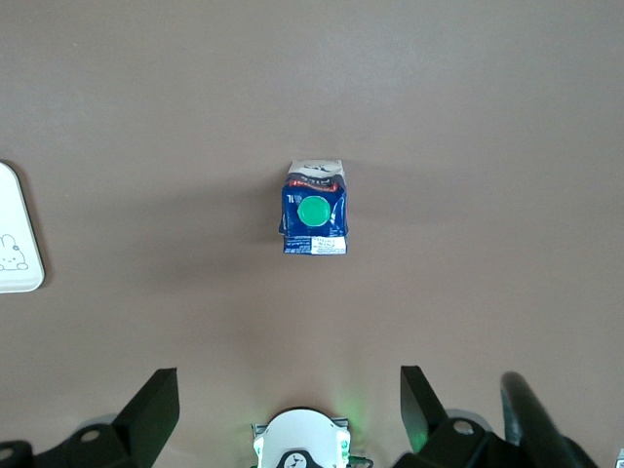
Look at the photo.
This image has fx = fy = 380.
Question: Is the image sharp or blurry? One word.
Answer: Sharp

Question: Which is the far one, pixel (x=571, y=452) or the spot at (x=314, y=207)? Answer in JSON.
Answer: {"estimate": "spot at (x=314, y=207)"}

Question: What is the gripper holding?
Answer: Nothing

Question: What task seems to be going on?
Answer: The gripper seems to be getting ready to pick something up from the surface.

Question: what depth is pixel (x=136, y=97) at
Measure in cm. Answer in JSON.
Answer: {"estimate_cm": 55.0}

